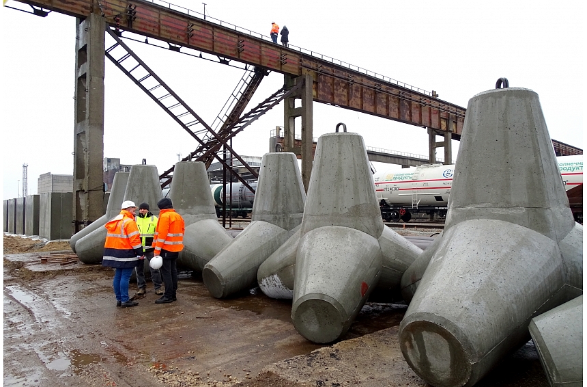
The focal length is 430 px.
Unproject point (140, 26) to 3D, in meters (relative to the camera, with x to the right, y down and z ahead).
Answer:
(-5.05, -5.51, 14.20)

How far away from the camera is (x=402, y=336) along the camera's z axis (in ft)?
11.8

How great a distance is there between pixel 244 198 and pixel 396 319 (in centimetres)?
2632

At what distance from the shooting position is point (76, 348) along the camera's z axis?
479 centimetres

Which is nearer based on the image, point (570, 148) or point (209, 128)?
point (209, 128)

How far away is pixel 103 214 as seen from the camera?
14.5 meters

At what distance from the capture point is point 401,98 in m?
21.7

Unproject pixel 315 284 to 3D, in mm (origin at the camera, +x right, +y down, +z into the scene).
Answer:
(247, 1007, 4793)

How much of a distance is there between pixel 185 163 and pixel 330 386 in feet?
23.4

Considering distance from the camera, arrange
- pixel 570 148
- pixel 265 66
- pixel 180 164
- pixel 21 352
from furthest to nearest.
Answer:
pixel 570 148
pixel 265 66
pixel 180 164
pixel 21 352

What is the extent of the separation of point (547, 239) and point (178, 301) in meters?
5.37

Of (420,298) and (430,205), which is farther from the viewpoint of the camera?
(430,205)

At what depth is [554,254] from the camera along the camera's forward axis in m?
4.14

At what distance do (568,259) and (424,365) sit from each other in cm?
192

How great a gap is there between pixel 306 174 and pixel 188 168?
361 inches

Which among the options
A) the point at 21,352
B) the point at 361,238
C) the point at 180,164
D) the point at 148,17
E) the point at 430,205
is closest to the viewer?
the point at 21,352

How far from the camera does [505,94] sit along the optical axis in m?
4.64

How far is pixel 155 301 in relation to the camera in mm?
6926

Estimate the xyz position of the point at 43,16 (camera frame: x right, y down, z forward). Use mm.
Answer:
(-7380, -5205, 12695)

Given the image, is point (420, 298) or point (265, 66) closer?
point (420, 298)

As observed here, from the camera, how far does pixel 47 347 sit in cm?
482

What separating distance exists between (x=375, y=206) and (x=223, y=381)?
3359mm

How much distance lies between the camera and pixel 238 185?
33.0 meters
